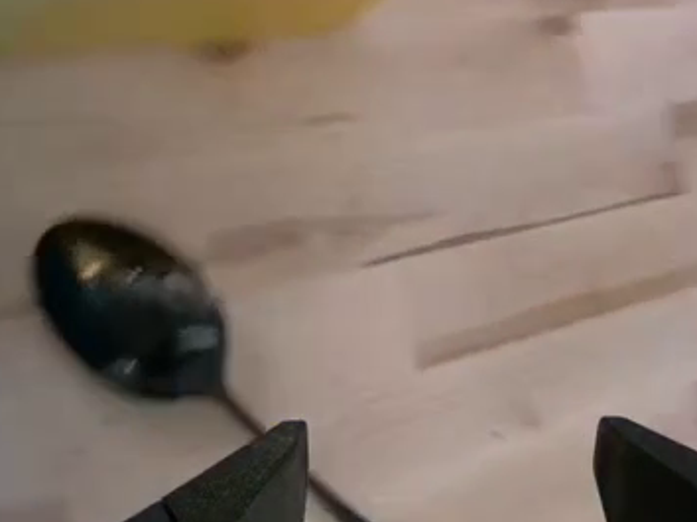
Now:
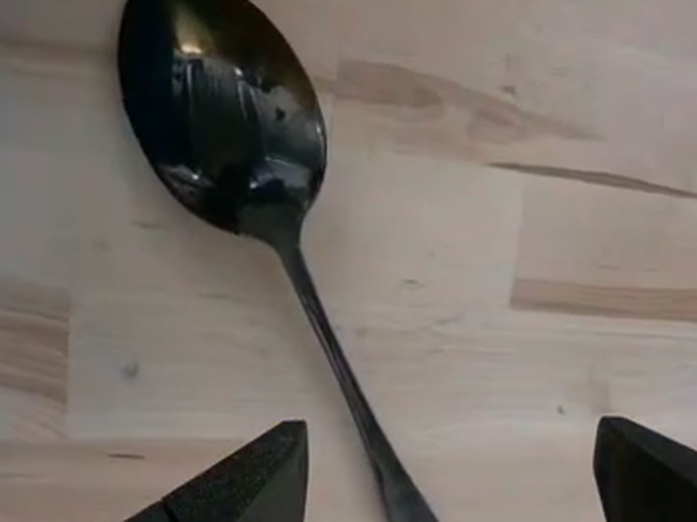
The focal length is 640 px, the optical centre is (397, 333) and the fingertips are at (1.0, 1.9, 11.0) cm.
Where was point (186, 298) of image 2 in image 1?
[155, 464]
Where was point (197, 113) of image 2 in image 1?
[114, 317]
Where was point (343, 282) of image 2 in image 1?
[277, 401]
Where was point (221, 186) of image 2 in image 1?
[153, 363]
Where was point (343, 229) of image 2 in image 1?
[263, 356]
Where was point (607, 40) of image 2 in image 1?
[414, 138]
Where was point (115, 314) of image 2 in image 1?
[102, 500]
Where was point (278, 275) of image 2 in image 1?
[222, 415]
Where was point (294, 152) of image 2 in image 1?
[199, 319]
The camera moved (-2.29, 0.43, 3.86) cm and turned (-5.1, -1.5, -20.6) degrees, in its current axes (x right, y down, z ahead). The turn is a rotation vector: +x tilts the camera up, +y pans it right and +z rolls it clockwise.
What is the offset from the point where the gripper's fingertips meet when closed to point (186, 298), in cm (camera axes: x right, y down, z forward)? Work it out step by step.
Match in image 1: (155, 464)
Lens distortion: small
Corrected for the turn = (155, 464) rotated by (5.1, 1.5, 20.6) degrees = (156, 317)
Parallax in x = 156 - 186 = -30 px
Pixels from centre = 156 - 397 = -241 px
Depth = (focal length * move right - pixels from centre * move ahead) / parallax = (640 * (-2.29) - (-241) * 3.86) / (-30) = (-1465.6 - (-930.26)) / (-30) = -535.34 / (-30) = 17.8 cm
Right of the camera = (x - centre x) * depth / focal length = (186 - 397) * 17.8 / 640 = -5.9 cm
Down from the camera = (y - centre y) * depth / focal length = (298 - 333) * 17.8 / 640 = -1.0 cm
From the fingertips = (right, down, depth) - fingertips = (-5.9, -1.0, 17.8) - (1.0, 1.9, 11.0) = (-6.9, -2.9, 6.8) cm
Would the fingertips close on that exact spot? no
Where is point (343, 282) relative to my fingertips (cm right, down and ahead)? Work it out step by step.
Match in image 1: (277, 401)
Lens distortion: small
Corrected for the turn = (277, 401) rotated by (5.1, 1.5, 20.6) degrees = (288, 302)
Parallax in x = 288 - 343 = -55 px
Pixels from centre = 288 - 397 = -109 px
Depth = (focal length * move right - pixels from centre * move ahead) / parallax = (640 * (-2.29) - (-109) * 3.86) / (-55) = (-1465.6 - (-420.74)) / (-55) = -1044.86 / (-55) = 19.0 cm
Right of the camera = (x - centre x) * depth / focal length = (343 - 397) * 19.0 / 640 = -1.6 cm
Down from the camera = (y - centre y) * depth / focal length = (282 - 333) * 19.0 / 640 = -1.5 cm
From the fingertips = (right, down, depth) - fingertips = (-1.6, -1.5, 19.0) - (1.0, 1.9, 11.0) = (-2.6, -3.4, 8.0) cm
Would the fingertips close on that exact spot? no
